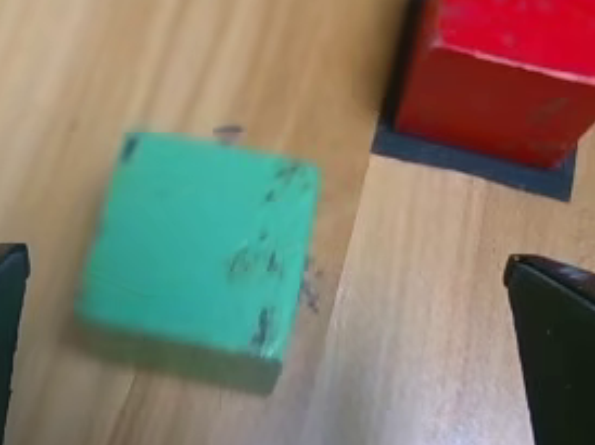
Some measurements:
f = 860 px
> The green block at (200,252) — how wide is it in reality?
Approximately 1.5 in
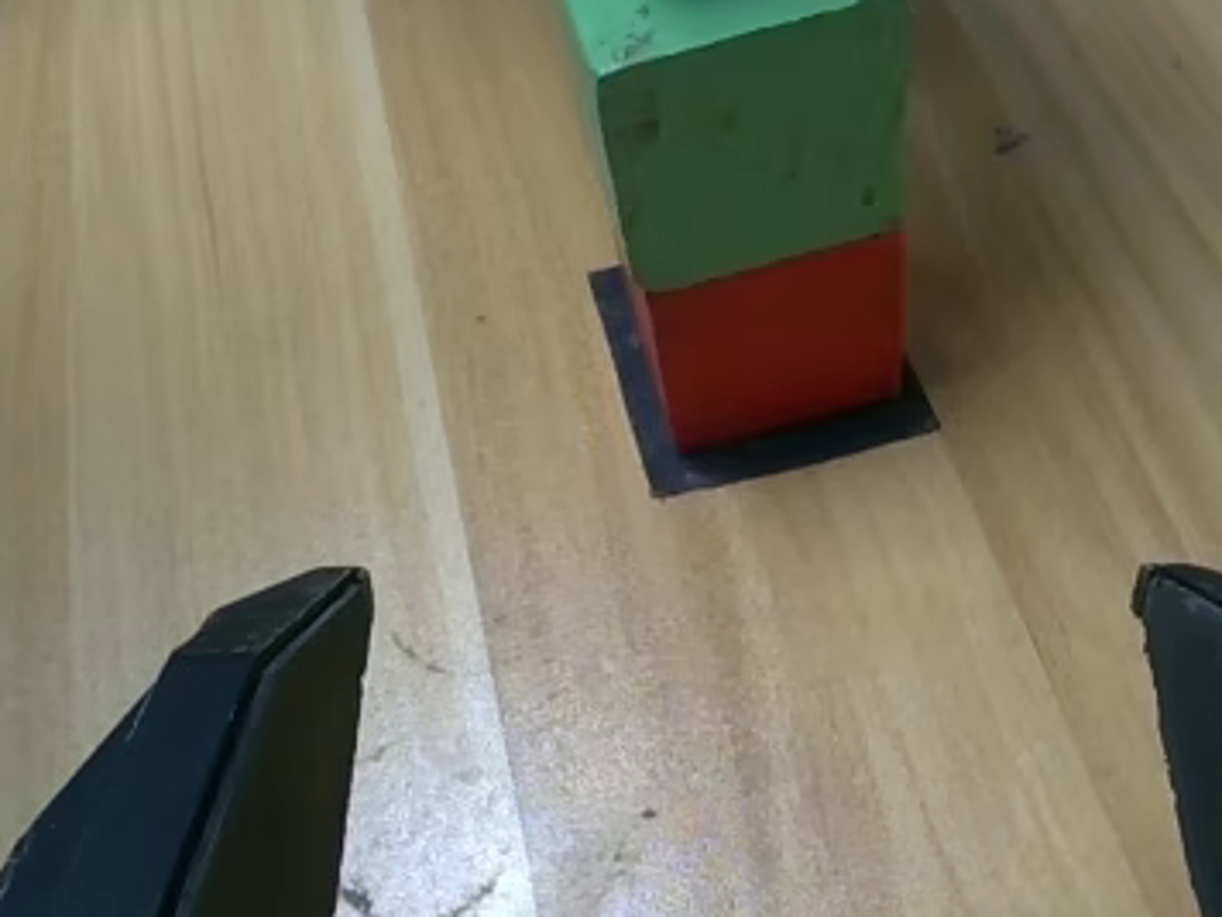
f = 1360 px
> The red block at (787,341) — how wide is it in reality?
Approximately 1.5 in
